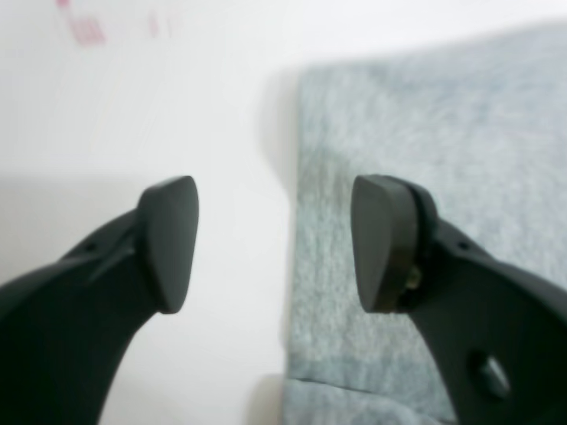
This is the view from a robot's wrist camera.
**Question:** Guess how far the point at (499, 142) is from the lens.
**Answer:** 6.8 in

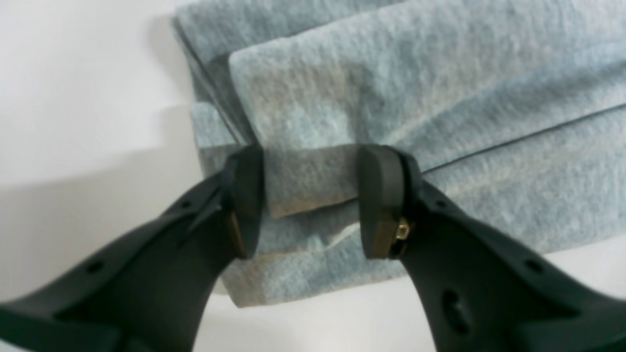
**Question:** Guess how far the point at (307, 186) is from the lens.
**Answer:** 4.2 in

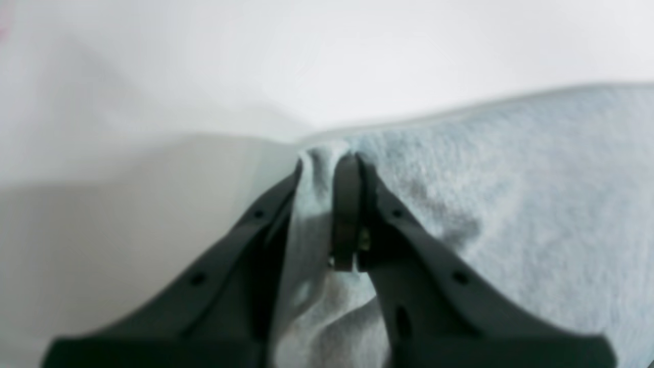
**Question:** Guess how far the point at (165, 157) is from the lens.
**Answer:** 4.5 in

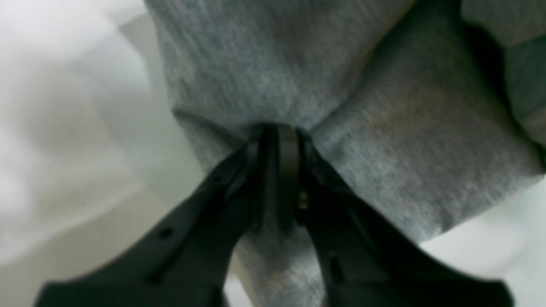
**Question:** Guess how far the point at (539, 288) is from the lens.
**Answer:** 6.1 in

